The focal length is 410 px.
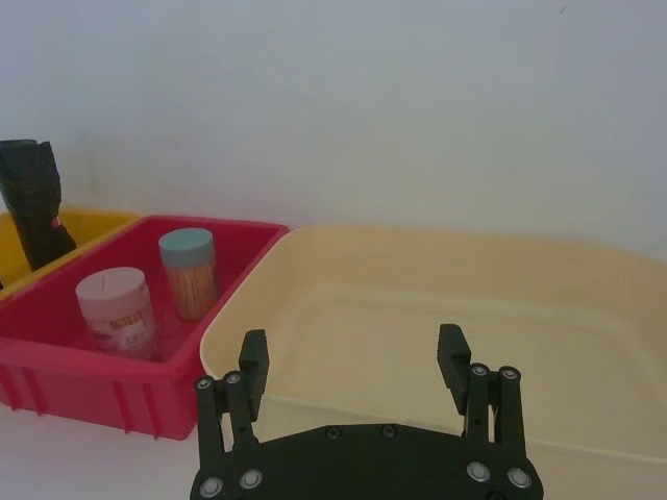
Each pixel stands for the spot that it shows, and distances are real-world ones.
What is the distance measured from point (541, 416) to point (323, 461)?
253 mm

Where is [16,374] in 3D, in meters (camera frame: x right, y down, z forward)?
(-0.223, 0.087, 0.284)

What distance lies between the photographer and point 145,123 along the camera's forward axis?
1.559 feet

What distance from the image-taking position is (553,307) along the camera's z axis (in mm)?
396

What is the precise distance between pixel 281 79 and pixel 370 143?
0.108m

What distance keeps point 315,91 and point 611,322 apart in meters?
0.355

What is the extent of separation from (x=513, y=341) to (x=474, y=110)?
21.0cm

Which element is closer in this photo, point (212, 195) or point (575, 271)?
point (575, 271)

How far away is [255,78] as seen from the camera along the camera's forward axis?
413mm

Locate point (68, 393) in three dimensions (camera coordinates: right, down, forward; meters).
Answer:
(-0.186, 0.100, 0.283)

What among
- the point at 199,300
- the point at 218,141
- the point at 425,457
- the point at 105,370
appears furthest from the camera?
the point at 218,141

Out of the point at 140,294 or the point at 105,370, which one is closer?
the point at 105,370

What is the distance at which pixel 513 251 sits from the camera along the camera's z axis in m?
0.401

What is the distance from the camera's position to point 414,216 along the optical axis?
43.0 cm

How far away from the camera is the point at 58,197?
0.432 meters

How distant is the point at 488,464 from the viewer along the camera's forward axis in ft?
0.332

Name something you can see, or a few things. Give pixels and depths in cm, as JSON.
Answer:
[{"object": "cream tub", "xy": [438, 302], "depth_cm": 42.6}]

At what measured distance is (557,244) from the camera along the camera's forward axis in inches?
15.20
